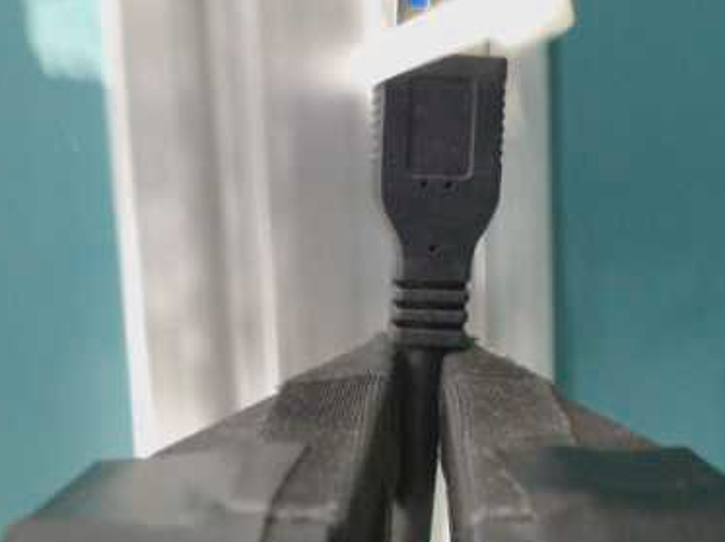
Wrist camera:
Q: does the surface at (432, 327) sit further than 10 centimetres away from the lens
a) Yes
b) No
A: a
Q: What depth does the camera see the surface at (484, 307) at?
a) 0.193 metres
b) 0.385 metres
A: a
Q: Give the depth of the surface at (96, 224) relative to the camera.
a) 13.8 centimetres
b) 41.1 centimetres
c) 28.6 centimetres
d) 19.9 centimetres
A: d
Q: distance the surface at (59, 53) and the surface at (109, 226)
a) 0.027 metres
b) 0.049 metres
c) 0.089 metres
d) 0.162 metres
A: a
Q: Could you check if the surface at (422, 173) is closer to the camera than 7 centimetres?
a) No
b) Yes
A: a
